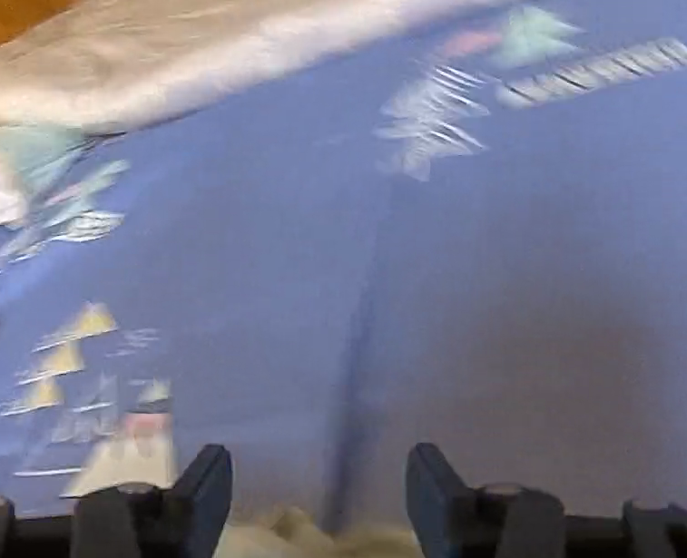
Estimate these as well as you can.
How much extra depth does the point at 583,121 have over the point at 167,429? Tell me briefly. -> Looks like 0.083 m.
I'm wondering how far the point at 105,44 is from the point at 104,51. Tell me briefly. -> It's about 0.043 m.
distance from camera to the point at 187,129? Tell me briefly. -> Roughly 0.944 m from the viewpoint.
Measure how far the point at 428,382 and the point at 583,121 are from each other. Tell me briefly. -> It's about 0.269 m.
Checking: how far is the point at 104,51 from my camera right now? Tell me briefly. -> About 1.293 m from the camera.
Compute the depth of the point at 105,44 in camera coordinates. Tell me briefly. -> Roughly 1.323 m.
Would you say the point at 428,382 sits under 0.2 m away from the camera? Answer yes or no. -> No.
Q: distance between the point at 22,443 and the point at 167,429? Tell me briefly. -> Around 0.154 m.
